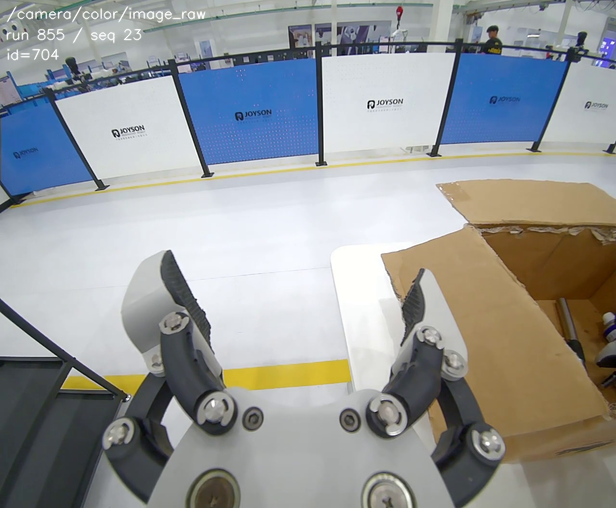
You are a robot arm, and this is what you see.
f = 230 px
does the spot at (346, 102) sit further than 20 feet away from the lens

No.

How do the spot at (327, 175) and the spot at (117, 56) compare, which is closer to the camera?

The spot at (327, 175).

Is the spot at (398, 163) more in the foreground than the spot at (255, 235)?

No.

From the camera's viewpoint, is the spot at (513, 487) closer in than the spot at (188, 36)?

Yes.

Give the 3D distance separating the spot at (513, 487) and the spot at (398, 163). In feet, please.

9.2 feet.

